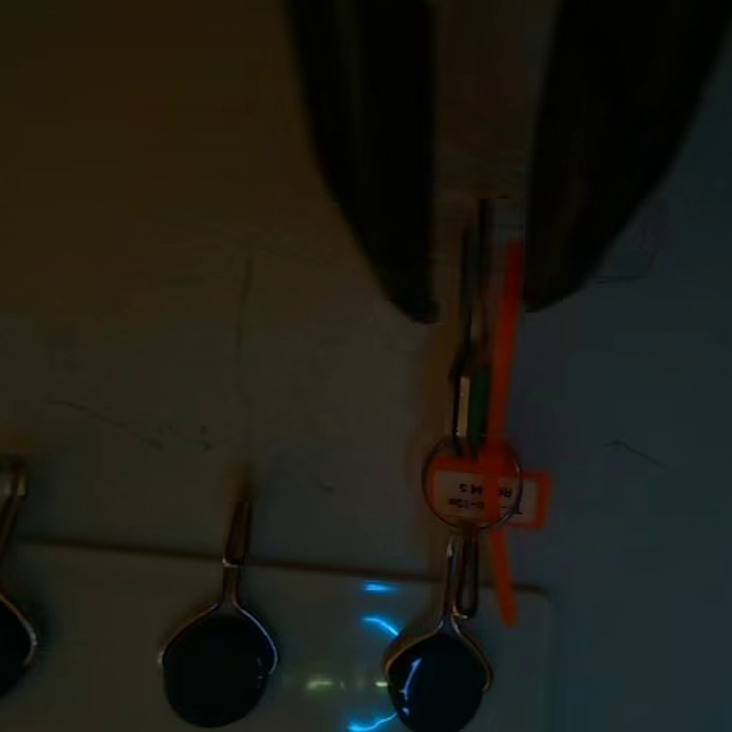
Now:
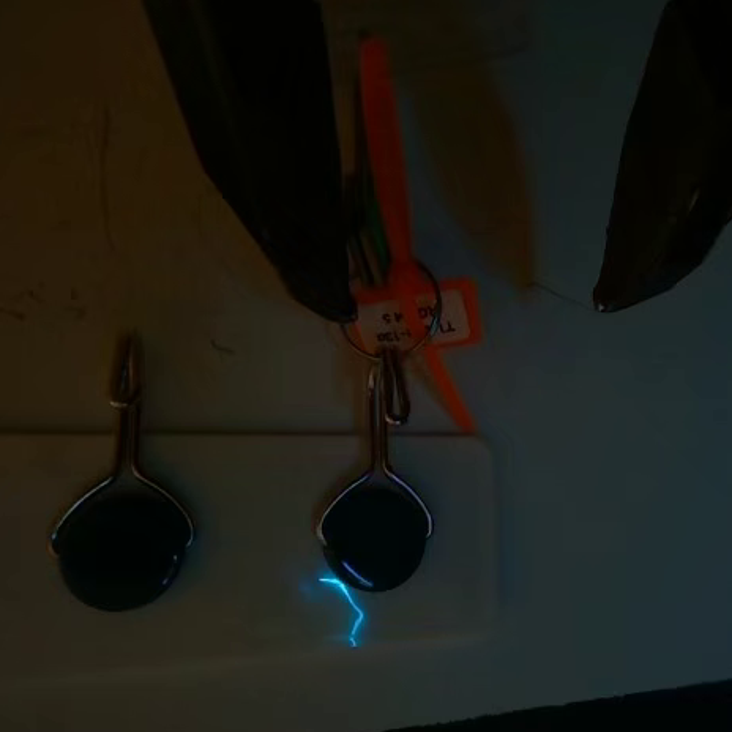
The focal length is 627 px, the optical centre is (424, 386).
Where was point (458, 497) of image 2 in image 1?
[527, 657]
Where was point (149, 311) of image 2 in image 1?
[266, 451]
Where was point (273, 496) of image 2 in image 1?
[354, 634]
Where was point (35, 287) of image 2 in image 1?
[172, 421]
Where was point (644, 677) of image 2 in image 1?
out of view
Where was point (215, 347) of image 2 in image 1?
[320, 491]
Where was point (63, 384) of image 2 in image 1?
[185, 510]
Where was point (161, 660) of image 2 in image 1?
out of view
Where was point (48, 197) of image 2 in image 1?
[192, 340]
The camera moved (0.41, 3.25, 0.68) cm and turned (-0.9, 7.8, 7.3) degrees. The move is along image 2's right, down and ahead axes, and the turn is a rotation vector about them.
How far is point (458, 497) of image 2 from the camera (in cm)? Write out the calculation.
In image 1: (527, 657)
Lens distortion: small
With the camera's turn undone = (527, 657) rotated by (0.9, -7.8, -7.3) degrees = (473, 632)
Disparity in y = 632 - 497 = 135 px
Pixels from centre = 632 - 386 = 246 px
Depth = (focal length × move down - pixels from centre × move ahead) / disparity = (627 × 3.25 - 246 × 0.68) / 135 = (2037.75 - 167.28) / 135 = 1870.47 / 135 = 13.9 cm
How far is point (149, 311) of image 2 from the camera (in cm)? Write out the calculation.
In image 1: (266, 451)
Lens distortion: small
With the camera's turn undone = (266, 451) rotated by (0.9, -7.8, -7.3) degrees = (182, 470)
Disparity in y = 470 - 311 = 159 px
Pixels from centre = 470 - 386 = 84 px
Depth = (focal length × move down - pixels from centre × move ahead) / disparity = (627 × 3.25 - 84 × 0.68) / 159 = (2037.75 - 57.12) / 159 = 1980.63 / 159 = 12.5 cm
